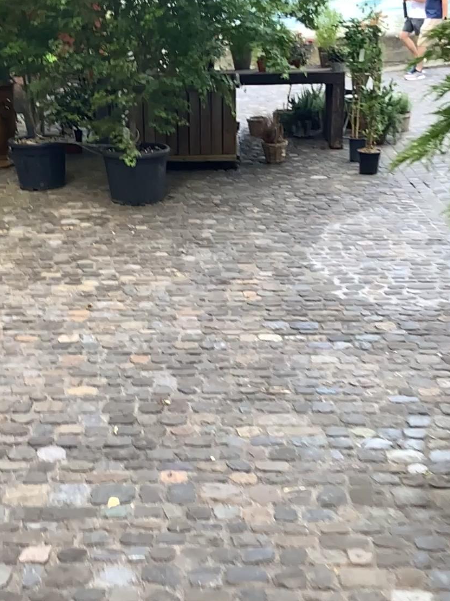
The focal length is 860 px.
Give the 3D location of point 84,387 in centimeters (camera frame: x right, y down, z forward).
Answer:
(-57, 36, 350)

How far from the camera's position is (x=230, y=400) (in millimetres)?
3417

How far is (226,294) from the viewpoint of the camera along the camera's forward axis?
14.9 ft

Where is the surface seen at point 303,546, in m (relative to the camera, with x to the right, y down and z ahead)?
(0.23, 0.72, 2.54)

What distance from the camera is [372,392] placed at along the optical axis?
3497 mm

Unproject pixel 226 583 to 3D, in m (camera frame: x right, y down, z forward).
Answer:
(0.00, 0.78, 2.38)

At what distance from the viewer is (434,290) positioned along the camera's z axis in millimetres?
4618

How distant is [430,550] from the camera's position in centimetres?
254

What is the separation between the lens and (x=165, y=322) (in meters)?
4.16

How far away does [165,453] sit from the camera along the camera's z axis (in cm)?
303

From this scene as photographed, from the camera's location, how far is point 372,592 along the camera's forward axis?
7.75 feet

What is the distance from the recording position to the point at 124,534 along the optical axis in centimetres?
258
